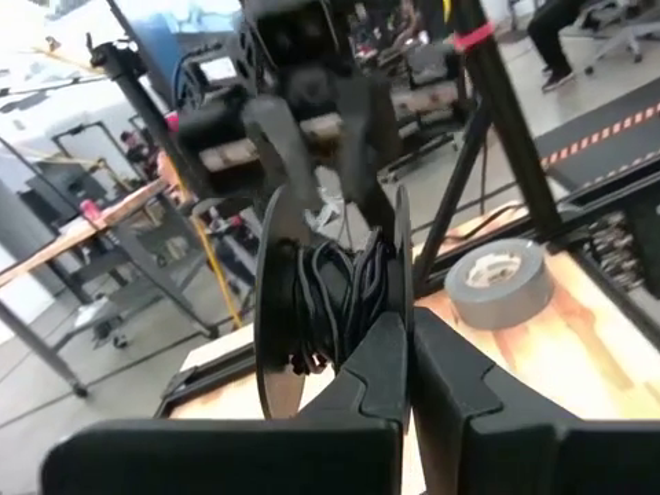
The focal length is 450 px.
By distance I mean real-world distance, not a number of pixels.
distance point 161,128 and point 22,101
Roughly is fine.
=> Approx. 424 centimetres
Could you check if point 47,77 is closer to the camera than 200 centimetres? True or false?
=> False
What is the depth value of point 161,128? Roughly is fine.
=> Approx. 107 centimetres
